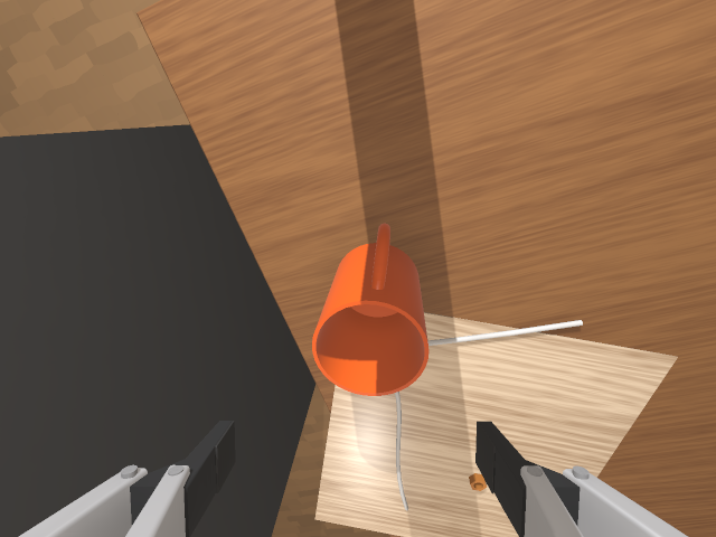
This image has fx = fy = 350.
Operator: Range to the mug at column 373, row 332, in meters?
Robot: Depth: 0.345 m.
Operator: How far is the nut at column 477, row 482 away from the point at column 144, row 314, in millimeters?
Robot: Best guess: 616 mm.
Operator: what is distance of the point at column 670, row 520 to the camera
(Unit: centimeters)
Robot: The point at column 670, row 520 sits about 46.4 cm away.
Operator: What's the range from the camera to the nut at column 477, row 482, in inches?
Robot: Close to 17.8 in.
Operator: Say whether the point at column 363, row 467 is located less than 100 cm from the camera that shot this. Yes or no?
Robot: Yes
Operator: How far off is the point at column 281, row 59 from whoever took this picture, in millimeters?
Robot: Estimated at 285 mm.
